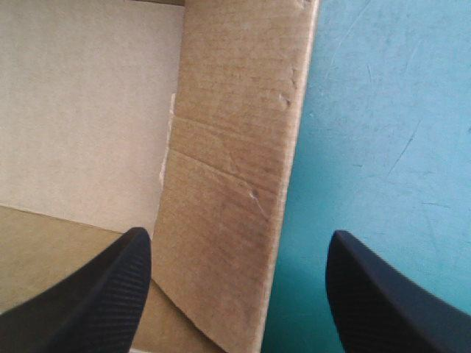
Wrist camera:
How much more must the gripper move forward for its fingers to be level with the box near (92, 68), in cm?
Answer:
18cm in the pointing direction.
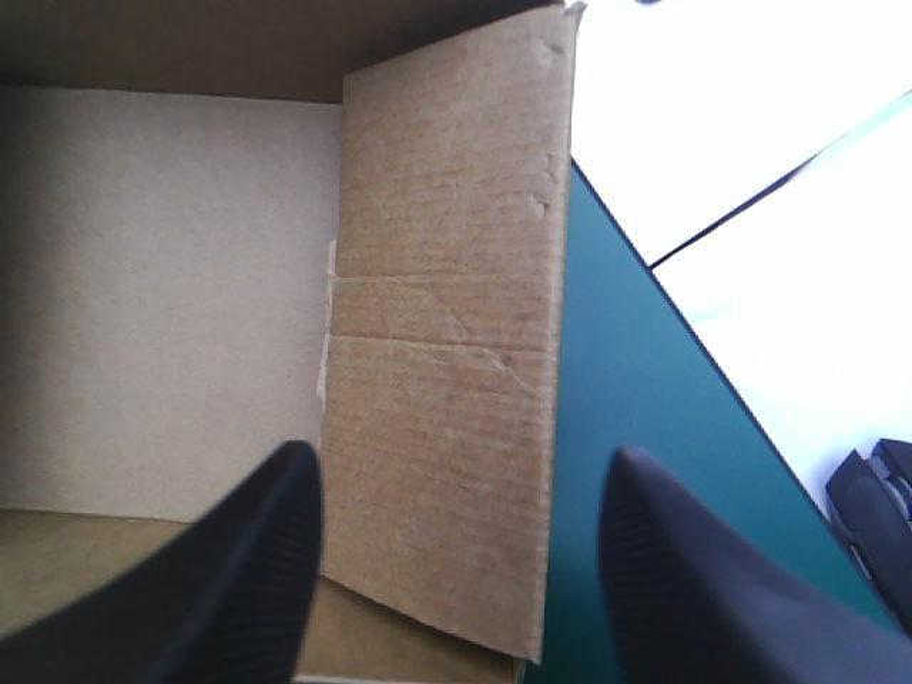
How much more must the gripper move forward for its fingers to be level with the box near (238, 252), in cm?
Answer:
18cm in the pointing direction.
